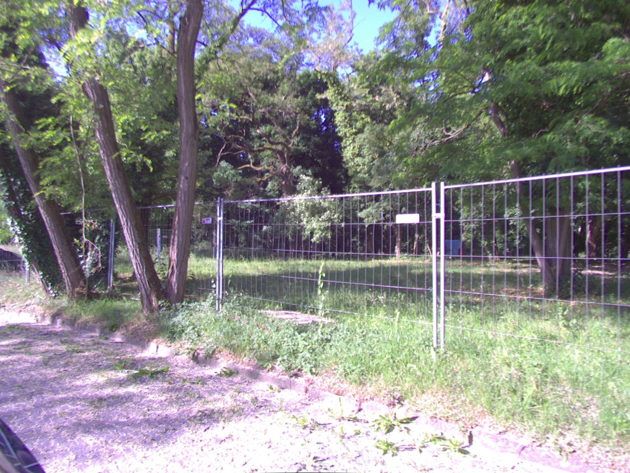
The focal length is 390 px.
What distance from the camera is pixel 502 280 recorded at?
13079 millimetres

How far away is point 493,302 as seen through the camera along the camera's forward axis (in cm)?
800

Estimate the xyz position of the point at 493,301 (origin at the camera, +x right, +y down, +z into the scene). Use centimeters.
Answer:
(364, 128, 804)

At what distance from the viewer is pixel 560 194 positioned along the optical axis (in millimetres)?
7373

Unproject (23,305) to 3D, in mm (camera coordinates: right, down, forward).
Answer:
(-6147, 1407, 8207)

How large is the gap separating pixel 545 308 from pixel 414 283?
3665 mm

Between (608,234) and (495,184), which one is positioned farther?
(608,234)

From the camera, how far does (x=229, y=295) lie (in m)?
8.79

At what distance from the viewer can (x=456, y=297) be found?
8.18m

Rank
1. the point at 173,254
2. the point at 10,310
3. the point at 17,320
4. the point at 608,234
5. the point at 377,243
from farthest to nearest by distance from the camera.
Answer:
the point at 377,243 → the point at 608,234 → the point at 10,310 → the point at 17,320 → the point at 173,254

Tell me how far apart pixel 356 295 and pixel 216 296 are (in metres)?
3.20

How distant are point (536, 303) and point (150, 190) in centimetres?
923

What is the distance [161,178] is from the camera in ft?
34.9

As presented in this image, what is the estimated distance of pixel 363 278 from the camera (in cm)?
1261

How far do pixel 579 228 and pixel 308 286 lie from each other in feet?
83.2

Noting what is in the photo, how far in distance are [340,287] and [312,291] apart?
200 cm

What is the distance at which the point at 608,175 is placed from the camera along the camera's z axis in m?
8.27

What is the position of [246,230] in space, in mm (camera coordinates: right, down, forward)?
(-5667, -461, 32445)

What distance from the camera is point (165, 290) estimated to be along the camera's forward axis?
6.34 metres

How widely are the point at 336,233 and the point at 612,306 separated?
22.7 metres

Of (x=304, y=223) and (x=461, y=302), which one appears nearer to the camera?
(x=461, y=302)

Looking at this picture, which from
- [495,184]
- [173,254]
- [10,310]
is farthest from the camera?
[495,184]
